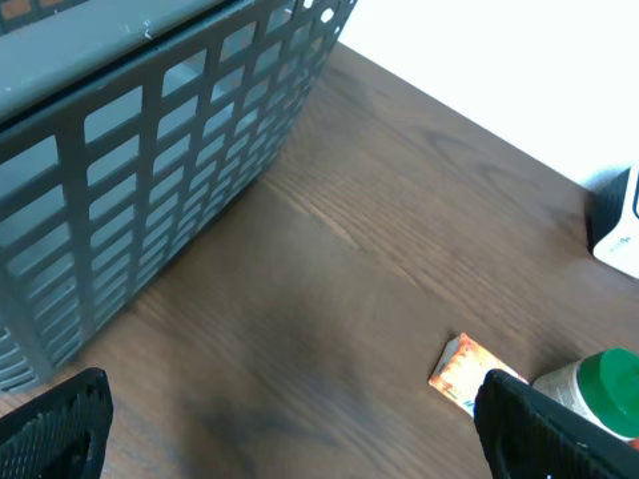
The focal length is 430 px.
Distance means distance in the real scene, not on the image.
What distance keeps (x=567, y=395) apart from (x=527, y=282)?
0.162m

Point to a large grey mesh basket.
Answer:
[127, 160]

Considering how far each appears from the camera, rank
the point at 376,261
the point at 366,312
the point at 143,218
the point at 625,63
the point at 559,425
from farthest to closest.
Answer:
the point at 625,63 → the point at 376,261 → the point at 366,312 → the point at 143,218 → the point at 559,425

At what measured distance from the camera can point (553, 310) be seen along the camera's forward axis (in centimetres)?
48.8

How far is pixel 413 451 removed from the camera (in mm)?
349

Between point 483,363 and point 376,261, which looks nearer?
point 483,363

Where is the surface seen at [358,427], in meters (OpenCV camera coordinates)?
(0.031, 0.149, 0.344)

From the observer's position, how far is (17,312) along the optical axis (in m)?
0.169

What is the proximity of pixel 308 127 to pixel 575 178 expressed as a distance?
0.409m

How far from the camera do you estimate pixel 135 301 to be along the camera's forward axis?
34.0cm

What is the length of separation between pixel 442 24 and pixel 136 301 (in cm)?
52.3

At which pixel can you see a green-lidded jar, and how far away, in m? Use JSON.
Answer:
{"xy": [614, 393], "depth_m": 0.342}

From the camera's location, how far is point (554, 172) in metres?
0.650

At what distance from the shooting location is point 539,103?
1.973 ft

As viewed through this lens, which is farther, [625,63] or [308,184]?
[625,63]

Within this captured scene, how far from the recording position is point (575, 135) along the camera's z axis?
61.0 centimetres

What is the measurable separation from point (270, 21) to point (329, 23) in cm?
8.8

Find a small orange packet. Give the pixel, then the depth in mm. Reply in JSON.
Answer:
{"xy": [463, 369], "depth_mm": 371}

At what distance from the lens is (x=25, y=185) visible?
121mm

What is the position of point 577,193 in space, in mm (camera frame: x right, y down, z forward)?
(366, -66, 637)
